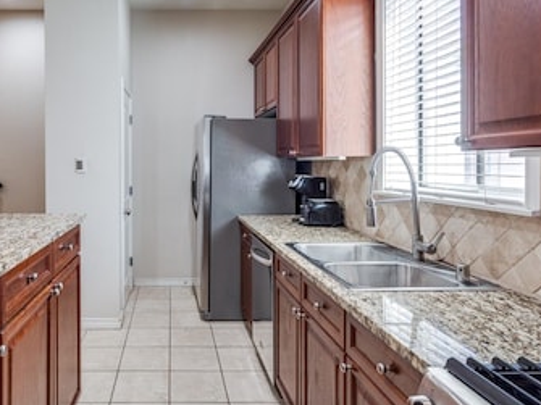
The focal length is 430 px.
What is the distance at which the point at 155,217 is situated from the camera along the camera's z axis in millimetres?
4342

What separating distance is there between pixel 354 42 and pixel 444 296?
156cm

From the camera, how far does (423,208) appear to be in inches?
82.9

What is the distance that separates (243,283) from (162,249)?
1.28 meters

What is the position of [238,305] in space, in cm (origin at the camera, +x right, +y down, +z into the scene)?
(-29, 82, 359)

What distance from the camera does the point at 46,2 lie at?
2910 millimetres

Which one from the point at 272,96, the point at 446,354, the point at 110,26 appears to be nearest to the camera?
the point at 446,354

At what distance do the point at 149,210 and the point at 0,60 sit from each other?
231 centimetres

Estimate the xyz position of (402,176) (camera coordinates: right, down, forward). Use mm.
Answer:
(645, -147, 2426)

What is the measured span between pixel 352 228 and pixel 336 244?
523 mm

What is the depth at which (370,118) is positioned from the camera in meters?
2.56

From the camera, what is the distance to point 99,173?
10.4ft

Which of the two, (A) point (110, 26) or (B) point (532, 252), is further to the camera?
(A) point (110, 26)

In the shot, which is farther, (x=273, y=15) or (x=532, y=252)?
(x=273, y=15)

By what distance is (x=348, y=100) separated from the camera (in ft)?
8.31

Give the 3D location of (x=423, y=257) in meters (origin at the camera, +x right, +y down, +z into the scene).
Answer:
(0.60, 0.21, 2.01)

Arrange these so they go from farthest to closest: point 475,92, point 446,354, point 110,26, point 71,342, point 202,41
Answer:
point 202,41 > point 110,26 > point 71,342 > point 475,92 > point 446,354

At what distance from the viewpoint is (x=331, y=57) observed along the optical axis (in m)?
2.47

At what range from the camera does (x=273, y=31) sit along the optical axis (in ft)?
11.0

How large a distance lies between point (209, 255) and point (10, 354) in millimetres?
2304

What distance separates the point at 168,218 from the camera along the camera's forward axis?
4368 millimetres

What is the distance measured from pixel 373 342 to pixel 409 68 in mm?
1468
